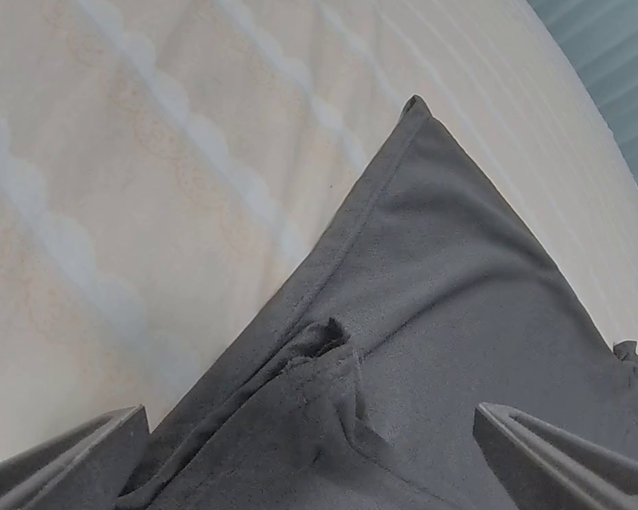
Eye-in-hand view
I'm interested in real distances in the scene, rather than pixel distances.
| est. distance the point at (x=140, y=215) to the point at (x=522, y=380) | 26 centimeters |
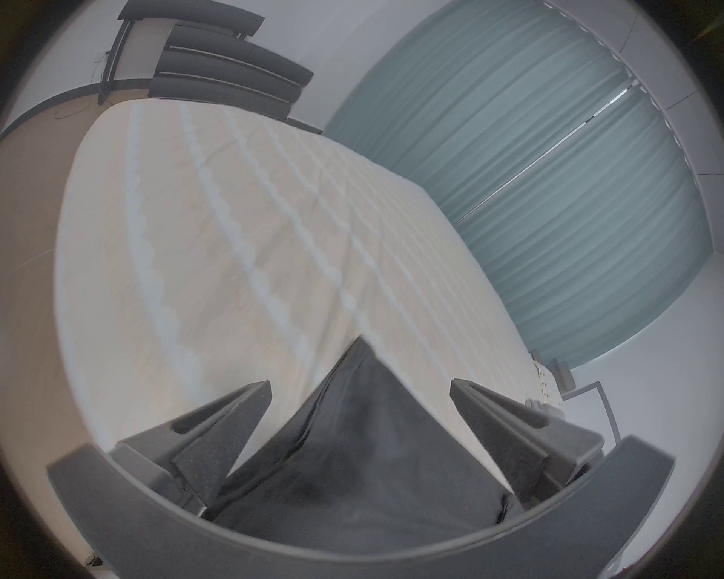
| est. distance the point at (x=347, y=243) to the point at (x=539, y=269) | 166 centimeters |
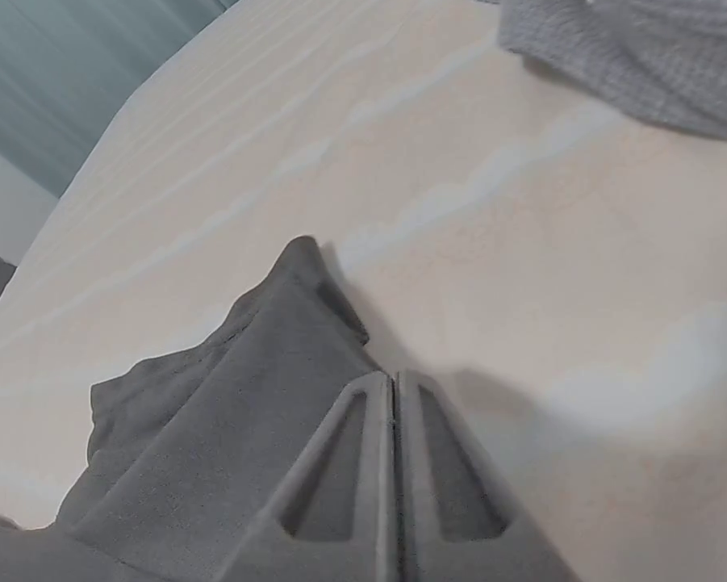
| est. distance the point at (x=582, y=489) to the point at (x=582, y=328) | 4 centimeters |
